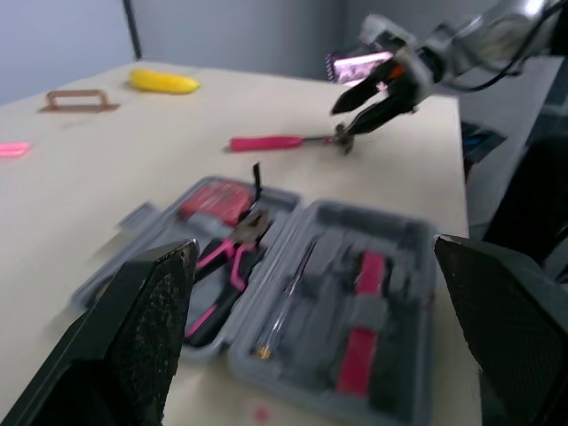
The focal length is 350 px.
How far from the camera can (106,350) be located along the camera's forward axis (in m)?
0.055

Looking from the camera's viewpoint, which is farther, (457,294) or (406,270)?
(406,270)

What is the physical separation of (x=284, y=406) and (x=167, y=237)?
0.176 m

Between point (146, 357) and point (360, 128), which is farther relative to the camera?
point (360, 128)

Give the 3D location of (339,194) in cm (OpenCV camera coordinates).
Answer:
(5.8, -2.3, 38.8)

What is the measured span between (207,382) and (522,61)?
1.487 feet

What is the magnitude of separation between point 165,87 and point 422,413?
656 mm

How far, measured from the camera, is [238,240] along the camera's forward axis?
298 millimetres

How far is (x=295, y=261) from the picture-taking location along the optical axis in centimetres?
28.4

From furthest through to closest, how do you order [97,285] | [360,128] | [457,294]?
1. [360,128]
2. [97,285]
3. [457,294]

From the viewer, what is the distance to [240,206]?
0.339 metres

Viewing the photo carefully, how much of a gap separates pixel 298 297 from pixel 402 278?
0.083m

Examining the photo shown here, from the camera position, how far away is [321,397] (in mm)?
190

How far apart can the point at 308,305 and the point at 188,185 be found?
21.6 centimetres

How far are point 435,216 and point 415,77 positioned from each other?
0.523ft

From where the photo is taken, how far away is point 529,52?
37.6cm

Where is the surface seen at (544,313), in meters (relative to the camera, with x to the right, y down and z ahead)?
(0.045, 0.017, 0.061)

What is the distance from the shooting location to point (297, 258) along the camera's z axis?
0.939 feet

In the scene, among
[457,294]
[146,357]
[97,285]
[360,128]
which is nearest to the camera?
[146,357]

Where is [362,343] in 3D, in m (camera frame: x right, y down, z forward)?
(0.047, 0.081, 0.218)

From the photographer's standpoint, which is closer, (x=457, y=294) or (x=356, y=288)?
(x=457, y=294)

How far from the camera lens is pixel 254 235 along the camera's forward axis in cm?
30.5

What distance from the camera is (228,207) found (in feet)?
1.106
